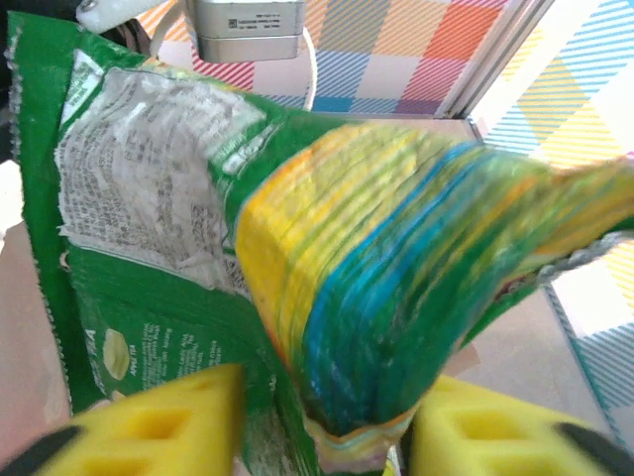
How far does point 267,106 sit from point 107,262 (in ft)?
0.22

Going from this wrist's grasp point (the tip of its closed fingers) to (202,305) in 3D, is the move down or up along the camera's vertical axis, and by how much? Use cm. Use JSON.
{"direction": "up", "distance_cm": 1.8}

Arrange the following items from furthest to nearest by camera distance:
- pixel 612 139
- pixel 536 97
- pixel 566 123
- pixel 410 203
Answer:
pixel 536 97 → pixel 566 123 → pixel 612 139 → pixel 410 203

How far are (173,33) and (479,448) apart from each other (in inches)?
22.46

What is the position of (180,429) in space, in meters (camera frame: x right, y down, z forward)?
(-0.022, 0.031, 0.064)

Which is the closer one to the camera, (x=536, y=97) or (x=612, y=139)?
(x=612, y=139)

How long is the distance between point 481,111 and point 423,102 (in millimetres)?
102

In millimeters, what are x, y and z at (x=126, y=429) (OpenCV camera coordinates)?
(-33, 33, 68)

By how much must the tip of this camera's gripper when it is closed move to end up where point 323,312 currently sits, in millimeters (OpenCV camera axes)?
(0, -24, -33)

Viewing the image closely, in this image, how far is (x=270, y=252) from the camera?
0.07 meters

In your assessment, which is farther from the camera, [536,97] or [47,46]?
[536,97]

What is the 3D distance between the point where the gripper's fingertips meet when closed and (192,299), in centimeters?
3.9

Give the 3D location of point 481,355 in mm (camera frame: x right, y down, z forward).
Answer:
(208, 143, 476)

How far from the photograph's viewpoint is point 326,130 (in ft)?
0.24

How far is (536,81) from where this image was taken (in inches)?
22.14

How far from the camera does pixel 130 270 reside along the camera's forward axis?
0.11m

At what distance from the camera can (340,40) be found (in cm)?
55.7

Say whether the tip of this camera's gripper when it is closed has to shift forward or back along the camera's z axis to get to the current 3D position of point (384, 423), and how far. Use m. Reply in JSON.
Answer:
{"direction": "back", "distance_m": 0.034}

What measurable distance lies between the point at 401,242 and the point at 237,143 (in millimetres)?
38

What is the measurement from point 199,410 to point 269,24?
13.9 cm

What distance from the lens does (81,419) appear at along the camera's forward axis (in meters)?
0.07

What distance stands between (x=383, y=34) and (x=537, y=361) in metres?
0.49

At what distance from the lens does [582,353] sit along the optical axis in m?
0.52

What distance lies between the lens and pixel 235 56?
15.2cm

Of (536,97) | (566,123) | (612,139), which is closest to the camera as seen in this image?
(612,139)

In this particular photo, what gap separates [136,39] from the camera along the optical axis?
0.516 feet

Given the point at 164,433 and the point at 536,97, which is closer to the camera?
the point at 164,433
